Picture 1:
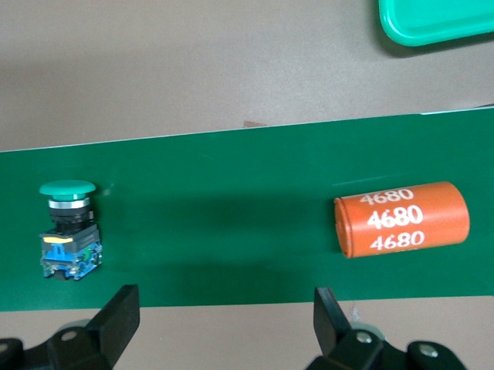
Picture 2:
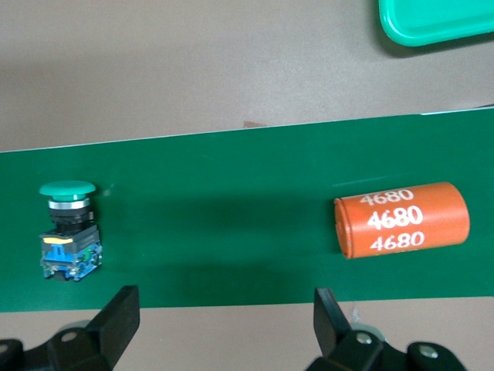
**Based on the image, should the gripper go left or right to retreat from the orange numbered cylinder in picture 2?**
left

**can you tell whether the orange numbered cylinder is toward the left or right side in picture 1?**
right

